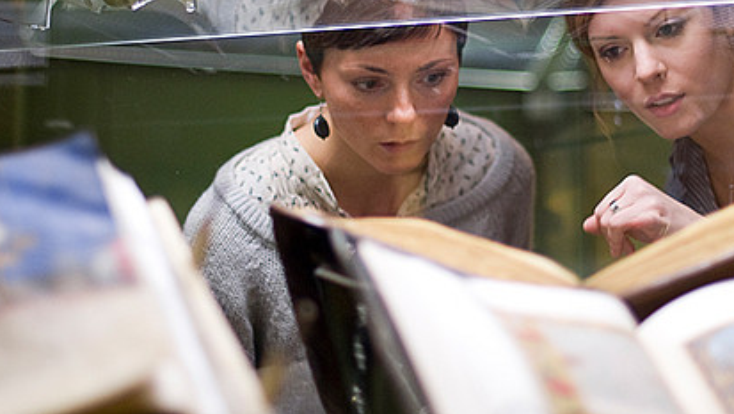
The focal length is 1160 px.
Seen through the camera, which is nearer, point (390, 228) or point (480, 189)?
point (390, 228)

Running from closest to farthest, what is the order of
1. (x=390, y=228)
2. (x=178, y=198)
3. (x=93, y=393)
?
1. (x=93, y=393)
2. (x=390, y=228)
3. (x=178, y=198)

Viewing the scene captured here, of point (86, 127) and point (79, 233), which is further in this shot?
point (86, 127)

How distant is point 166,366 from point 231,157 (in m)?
0.62

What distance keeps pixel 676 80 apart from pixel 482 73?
0.20 metres

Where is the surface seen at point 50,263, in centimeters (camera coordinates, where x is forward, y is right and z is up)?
(62, -17, -3)

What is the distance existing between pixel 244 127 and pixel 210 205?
0.31 ft

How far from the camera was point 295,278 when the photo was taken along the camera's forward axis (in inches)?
34.1

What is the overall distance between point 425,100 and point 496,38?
10 centimetres

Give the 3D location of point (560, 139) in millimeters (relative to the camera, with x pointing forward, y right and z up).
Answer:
(1159, 196, 68)

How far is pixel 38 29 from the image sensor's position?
3.95 feet

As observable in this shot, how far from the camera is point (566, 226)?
1108 millimetres

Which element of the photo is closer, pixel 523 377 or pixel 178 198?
pixel 523 377

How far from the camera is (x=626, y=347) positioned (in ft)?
2.32

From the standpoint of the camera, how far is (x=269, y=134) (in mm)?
1190

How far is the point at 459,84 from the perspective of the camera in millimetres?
1135

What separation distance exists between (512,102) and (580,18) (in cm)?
11

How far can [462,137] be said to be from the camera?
1137 mm

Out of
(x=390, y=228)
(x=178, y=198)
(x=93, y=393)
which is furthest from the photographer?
(x=178, y=198)

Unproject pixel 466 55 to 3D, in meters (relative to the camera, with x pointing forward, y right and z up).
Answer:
(1.13, 0.10, 0.15)

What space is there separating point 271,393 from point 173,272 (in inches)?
3.5

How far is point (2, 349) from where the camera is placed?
601 mm

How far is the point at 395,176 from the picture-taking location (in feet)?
3.71
